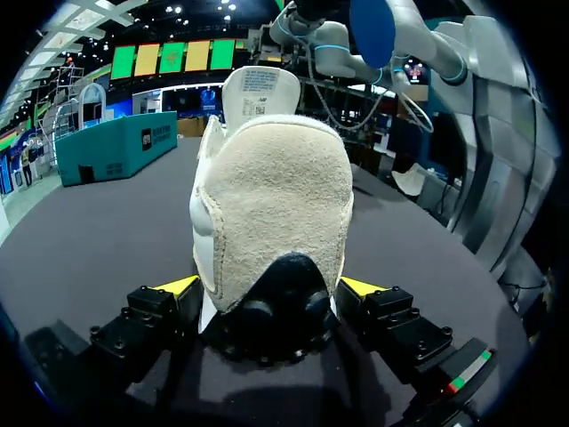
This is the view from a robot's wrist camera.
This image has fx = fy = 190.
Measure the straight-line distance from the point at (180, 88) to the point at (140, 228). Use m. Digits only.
5.017
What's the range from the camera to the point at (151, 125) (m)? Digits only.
0.386
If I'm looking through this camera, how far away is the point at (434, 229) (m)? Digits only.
0.237
